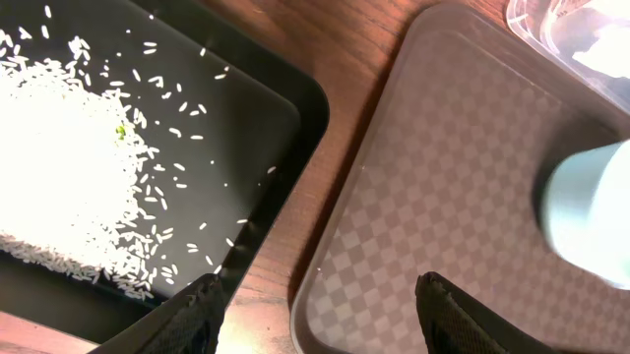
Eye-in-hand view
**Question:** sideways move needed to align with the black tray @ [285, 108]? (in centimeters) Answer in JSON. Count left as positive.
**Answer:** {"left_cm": 2.2}

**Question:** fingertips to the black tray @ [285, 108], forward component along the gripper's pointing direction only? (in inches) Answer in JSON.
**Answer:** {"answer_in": 6.1}

